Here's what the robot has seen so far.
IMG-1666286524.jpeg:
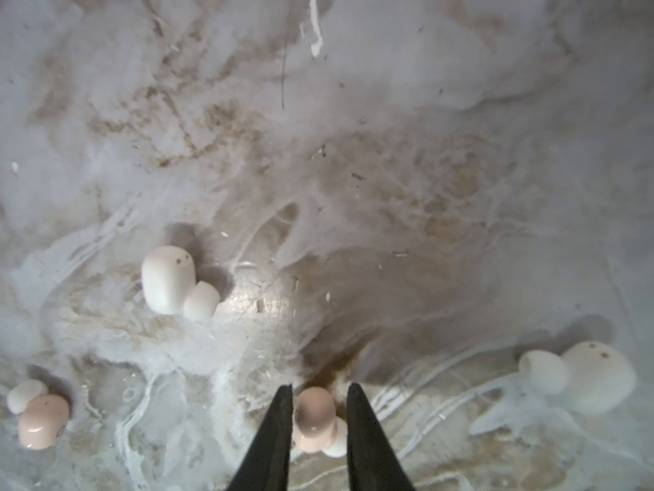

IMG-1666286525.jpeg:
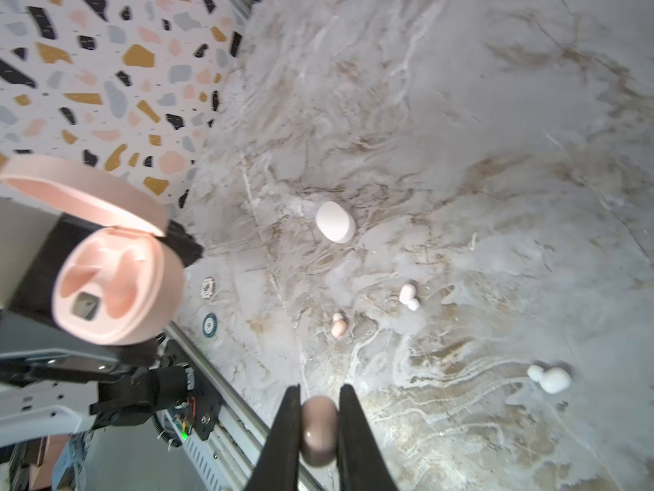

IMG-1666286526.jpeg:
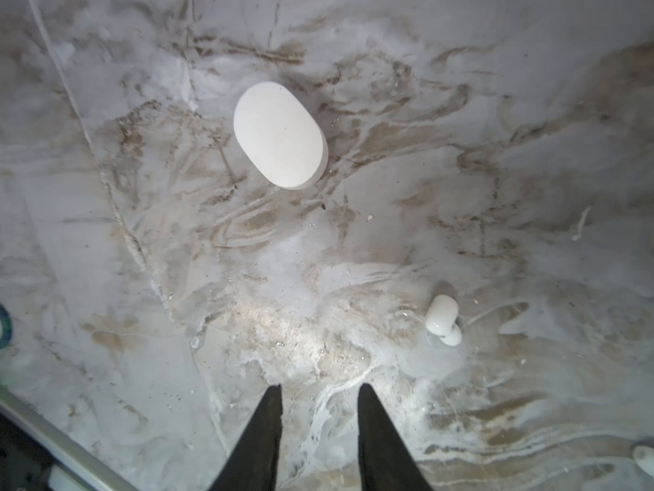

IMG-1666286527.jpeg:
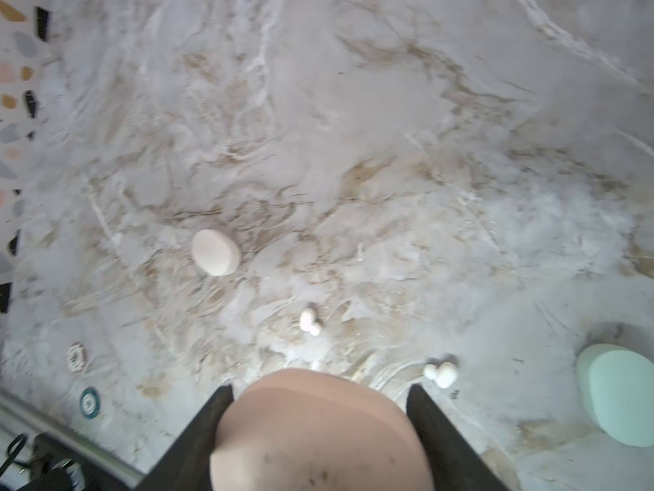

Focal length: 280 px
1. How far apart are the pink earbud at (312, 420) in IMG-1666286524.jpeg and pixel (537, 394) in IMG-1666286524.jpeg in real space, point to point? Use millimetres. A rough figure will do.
Just about 80 millimeters.
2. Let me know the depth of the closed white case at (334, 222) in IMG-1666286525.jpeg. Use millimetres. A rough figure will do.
Its depth is about 363 millimeters.
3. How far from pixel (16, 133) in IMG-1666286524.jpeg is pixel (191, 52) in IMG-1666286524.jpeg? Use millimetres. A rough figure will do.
Estimated: 68 millimeters.
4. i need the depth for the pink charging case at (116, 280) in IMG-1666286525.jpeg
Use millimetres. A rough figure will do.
The pink charging case at (116, 280) in IMG-1666286525.jpeg sits about 102 millimeters away.
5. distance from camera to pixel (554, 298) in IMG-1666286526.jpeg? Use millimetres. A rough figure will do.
154 millimeters, roughly.
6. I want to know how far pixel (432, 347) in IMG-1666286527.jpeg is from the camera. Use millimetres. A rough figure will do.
Pixel (432, 347) in IMG-1666286527.jpeg sits about 254 millimeters away.
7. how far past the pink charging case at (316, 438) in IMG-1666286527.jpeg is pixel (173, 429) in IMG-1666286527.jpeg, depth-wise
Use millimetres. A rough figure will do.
270 millimeters.
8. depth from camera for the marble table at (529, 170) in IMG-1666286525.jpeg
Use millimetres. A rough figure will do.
Somewhere near 275 millimeters.
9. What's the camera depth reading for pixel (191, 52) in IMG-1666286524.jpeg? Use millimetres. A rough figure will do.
I'd say 77 millimeters.
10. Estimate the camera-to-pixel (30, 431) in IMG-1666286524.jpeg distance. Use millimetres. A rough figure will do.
Estimated at 110 millimeters.
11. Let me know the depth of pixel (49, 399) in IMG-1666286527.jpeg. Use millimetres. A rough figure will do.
427 millimeters or so.
